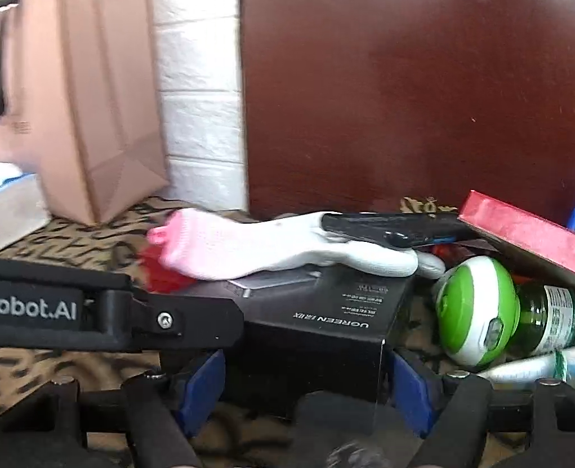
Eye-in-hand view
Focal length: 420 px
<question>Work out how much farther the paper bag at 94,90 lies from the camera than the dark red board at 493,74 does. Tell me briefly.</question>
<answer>Something like 9.2 centimetres.</answer>
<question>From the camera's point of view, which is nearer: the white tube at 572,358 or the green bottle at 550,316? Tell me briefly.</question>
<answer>The white tube.</answer>
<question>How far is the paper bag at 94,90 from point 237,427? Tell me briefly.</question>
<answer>Around 33.0 centimetres.</answer>
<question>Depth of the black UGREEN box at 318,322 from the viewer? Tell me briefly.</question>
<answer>It's about 13.9 centimetres away.</answer>
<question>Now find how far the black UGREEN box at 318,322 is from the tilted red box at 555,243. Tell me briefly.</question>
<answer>They're about 12.4 centimetres apart.</answer>
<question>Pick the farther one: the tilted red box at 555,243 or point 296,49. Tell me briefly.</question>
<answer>Point 296,49 is deeper.</answer>
